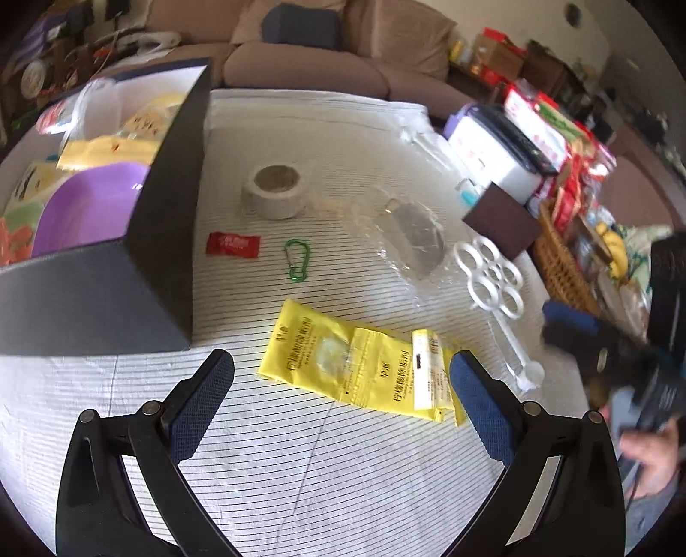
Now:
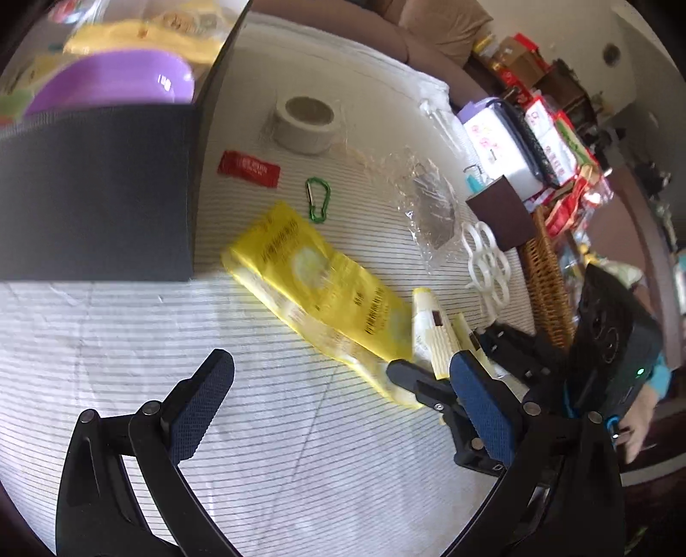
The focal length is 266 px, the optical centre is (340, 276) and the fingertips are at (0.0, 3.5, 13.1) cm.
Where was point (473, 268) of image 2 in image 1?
[473, 287]
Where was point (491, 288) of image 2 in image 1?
[500, 303]
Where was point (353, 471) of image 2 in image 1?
[356, 506]
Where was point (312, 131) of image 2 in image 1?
[282, 198]
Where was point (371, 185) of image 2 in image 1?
[350, 232]
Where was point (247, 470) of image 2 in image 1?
[250, 503]
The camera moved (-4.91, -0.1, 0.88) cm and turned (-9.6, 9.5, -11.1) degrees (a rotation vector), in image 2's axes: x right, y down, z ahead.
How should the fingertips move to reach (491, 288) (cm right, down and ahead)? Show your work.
Same point in image 1: (500, 303)
Lens distortion: noticeable, but triangulation still works here
Without the rotation = (500, 303) rotated by (9.6, -9.5, 11.1) degrees = (441, 282)
Disparity in x = 441 - 491 = -50 px
Pixels from centre = 441 - 340 = 101 px
Depth = (focal length * move right - pixels from centre * move ahead) / disparity = (266 * (-4.91) - 101 * 0.88) / (-50) = (-1306.06 - 88.88) / (-50) = -1394.94 / (-50) = 27.9 cm
Right of the camera: about 17.9 cm
Down from the camera: about 1.5 cm
From the fingertips = (right, down, depth) - fingertips = (17.9, 1.5, 27.9) - (0.0, 3.5, 13.1) = (17.9, -2.0, 14.8) cm
Would closing now pinch that exact spot? no
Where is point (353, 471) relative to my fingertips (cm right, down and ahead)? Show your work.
Same point in image 1: (356, 506)
Lens distortion: too large to triangulate
Depth: about 14.2 cm
Right of the camera: about 0.8 cm
Down from the camera: about 13.1 cm
From the fingertips = (right, down, depth) - fingertips = (0.8, 13.1, 14.2) - (0.0, 3.5, 13.1) = (0.8, 9.6, 1.1) cm
Would closing now pinch that exact spot? no
